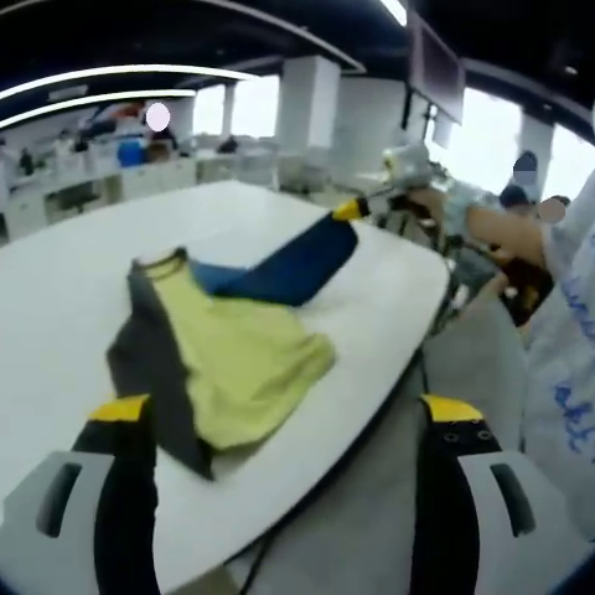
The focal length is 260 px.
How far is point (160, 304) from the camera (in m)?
0.38
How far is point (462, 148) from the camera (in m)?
2.99
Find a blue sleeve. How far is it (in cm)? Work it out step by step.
Location: (291, 263)
Opposite edges: (214, 294), (358, 244)
Span in pixels = √((358 − 214)² + (294 − 244)²) = 152 px
Real span ≈ 27.2 cm
Depth = focal length × real span ÷ span in pixels = 260 × 27.2 ÷ 152 = 46.5 cm
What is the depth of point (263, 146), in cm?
267.4
